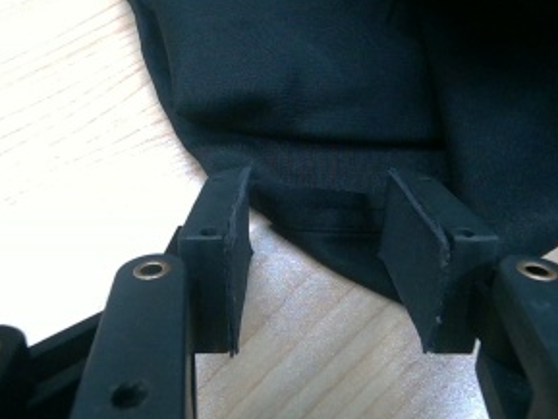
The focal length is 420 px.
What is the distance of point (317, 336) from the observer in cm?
10.0

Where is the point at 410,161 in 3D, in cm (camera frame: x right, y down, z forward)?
(3.4, -1.3, 10.9)

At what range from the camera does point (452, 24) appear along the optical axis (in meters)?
0.136

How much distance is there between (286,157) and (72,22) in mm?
105

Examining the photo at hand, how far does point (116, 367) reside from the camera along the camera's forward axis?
0.051 metres

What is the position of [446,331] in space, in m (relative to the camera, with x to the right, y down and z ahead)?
(0.030, 0.022, 0.075)

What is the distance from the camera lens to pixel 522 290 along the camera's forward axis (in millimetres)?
62

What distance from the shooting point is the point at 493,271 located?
70 mm

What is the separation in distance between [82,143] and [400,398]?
0.112 meters

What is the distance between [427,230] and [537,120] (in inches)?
2.45

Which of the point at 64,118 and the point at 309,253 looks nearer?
the point at 309,253

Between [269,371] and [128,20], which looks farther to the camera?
[128,20]

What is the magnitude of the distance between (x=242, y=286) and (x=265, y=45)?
76 millimetres

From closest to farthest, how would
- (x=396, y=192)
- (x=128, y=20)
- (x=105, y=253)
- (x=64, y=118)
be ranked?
(x=396, y=192)
(x=105, y=253)
(x=64, y=118)
(x=128, y=20)

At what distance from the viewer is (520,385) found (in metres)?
0.062

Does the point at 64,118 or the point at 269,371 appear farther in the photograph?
the point at 64,118

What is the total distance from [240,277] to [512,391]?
5.0 cm

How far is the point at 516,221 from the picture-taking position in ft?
0.320

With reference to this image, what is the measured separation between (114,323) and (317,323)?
56 mm

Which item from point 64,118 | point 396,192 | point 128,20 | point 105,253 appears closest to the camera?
point 396,192

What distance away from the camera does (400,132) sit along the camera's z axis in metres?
0.111

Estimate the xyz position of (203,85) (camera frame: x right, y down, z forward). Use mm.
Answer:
(-21, -34, 116)

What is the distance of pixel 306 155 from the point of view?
0.109 m
